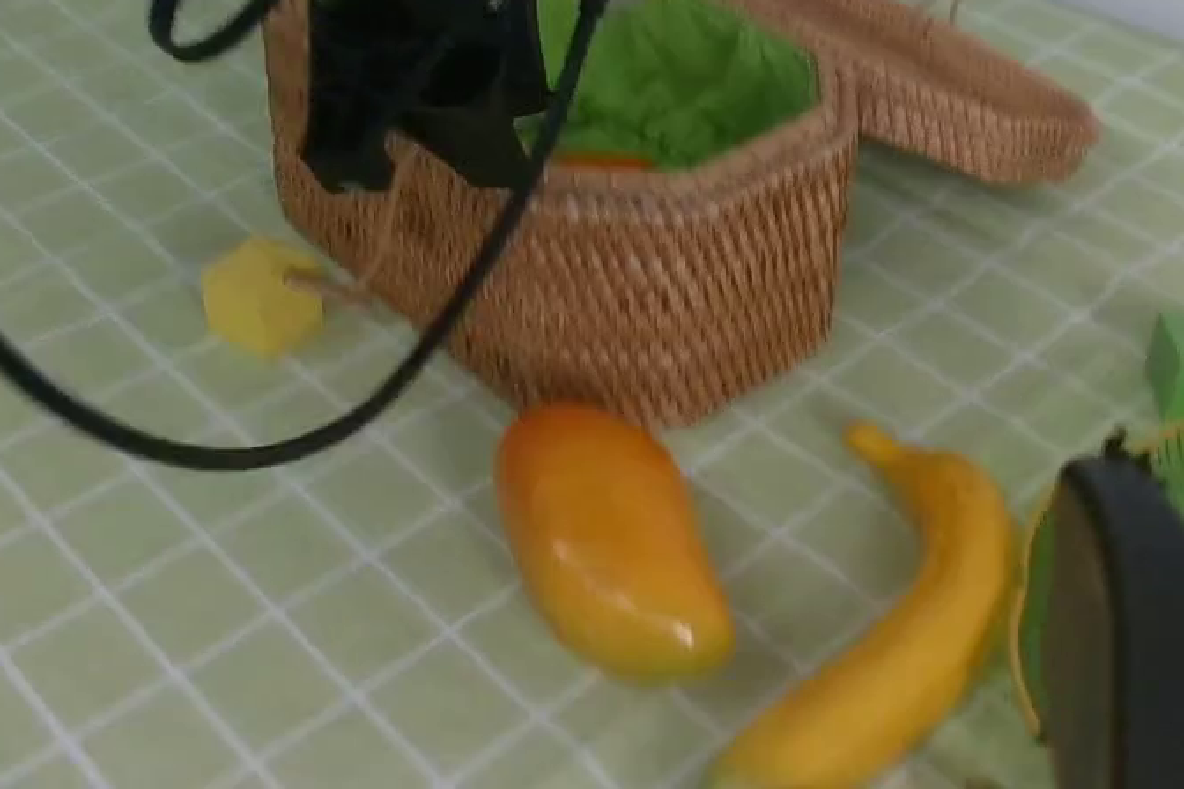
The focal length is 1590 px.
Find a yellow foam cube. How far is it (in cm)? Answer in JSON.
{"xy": [265, 314], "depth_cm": 65.4}
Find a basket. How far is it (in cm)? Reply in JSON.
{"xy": [658, 293], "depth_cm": 58.0}
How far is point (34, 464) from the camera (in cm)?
62.5
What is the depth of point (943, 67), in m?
0.753
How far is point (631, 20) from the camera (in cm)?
72.7
